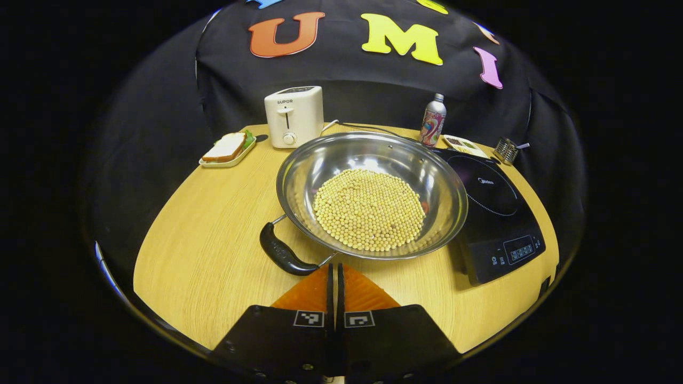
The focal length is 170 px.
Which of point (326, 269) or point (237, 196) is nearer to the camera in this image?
point (326, 269)

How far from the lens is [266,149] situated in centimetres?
39.9

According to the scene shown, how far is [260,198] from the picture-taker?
0.893 feet

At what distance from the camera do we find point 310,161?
0.877 feet

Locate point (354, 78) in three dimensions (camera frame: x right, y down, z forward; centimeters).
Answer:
(5.3, -49.8, 49.9)

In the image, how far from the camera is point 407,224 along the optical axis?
0.732ft

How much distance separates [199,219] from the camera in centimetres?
22.4

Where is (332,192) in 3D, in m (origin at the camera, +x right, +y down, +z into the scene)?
(-0.013, -0.003, 0.264)

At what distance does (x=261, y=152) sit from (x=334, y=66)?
0.465 m

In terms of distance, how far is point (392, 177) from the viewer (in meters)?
0.292

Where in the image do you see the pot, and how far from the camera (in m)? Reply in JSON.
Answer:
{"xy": [372, 194], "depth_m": 0.263}

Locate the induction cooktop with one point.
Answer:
[499,224]

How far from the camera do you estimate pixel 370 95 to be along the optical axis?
1.789ft

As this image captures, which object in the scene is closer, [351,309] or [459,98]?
[351,309]

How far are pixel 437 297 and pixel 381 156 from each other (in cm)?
27.6

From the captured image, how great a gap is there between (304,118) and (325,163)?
0.488ft

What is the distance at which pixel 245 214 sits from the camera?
0.799 ft

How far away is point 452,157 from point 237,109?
2.555 feet

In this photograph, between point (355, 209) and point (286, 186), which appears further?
point (355, 209)
